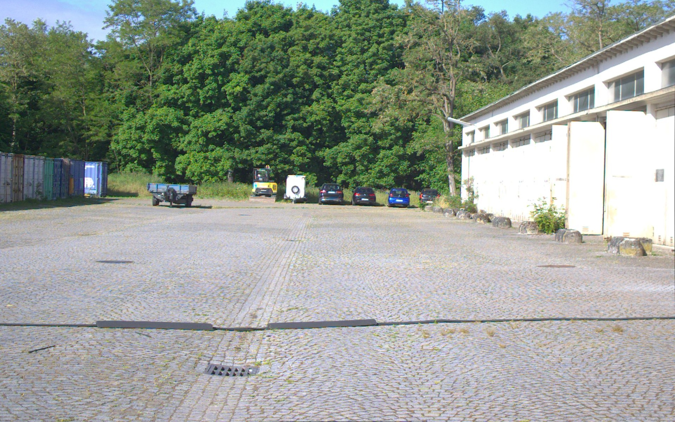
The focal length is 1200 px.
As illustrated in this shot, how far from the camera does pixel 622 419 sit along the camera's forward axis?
26.6 ft

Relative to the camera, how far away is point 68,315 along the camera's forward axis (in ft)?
44.3

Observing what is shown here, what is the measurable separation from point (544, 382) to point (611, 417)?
1.42 metres

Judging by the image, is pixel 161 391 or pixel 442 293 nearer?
pixel 161 391

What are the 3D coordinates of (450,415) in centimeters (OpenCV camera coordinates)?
(79, 142, 825)

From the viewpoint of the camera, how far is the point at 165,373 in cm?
1004

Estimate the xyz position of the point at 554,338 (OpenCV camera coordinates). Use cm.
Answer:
(226, 135, 1242)

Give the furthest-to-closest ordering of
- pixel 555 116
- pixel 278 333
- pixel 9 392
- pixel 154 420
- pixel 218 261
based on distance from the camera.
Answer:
pixel 555 116 > pixel 218 261 > pixel 278 333 > pixel 9 392 > pixel 154 420

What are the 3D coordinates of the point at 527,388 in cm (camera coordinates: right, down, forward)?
(149, 140, 935)

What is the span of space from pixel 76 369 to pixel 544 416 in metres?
3.94

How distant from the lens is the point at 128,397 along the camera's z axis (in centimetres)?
877

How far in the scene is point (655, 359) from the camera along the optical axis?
10.9 meters

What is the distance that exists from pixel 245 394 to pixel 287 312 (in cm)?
563

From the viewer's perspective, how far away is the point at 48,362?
10.2m

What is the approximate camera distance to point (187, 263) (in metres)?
22.5

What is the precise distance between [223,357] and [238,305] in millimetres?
4356

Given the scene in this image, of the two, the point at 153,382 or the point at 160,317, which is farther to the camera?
the point at 160,317

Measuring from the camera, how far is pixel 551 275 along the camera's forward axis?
67.7ft

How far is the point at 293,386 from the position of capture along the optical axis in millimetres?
9484

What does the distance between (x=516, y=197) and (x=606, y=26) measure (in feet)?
88.4

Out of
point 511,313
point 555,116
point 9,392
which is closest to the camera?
point 9,392

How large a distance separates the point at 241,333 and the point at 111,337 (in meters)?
1.52

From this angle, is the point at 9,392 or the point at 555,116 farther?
the point at 555,116
